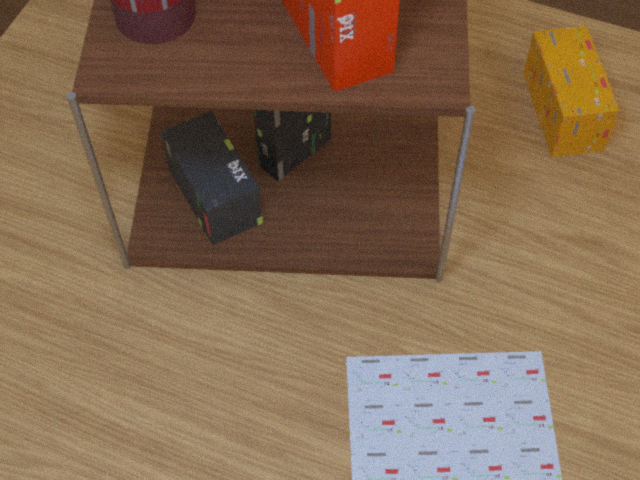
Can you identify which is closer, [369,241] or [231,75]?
[231,75]

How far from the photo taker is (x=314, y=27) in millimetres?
884

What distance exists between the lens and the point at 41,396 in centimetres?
106.2

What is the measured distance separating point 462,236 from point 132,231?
380mm

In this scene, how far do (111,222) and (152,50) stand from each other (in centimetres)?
21.8

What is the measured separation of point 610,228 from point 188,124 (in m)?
0.50

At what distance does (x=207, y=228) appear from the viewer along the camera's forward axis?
1129mm

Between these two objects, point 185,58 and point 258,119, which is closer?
point 185,58

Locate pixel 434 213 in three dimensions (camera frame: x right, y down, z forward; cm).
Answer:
(13.3, -3.1, 117.0)

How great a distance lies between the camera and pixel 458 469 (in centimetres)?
101.7

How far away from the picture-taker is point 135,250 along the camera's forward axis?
1.15 metres

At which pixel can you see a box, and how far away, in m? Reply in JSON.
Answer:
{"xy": [570, 91], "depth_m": 1.179}

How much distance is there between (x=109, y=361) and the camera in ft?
3.55

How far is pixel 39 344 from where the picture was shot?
109.5cm

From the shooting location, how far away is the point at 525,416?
3.433 ft

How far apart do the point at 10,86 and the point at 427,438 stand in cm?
69.4

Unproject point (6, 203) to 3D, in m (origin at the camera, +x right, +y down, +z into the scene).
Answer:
(-0.371, -0.043, 1.194)

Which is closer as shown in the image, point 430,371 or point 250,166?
point 430,371
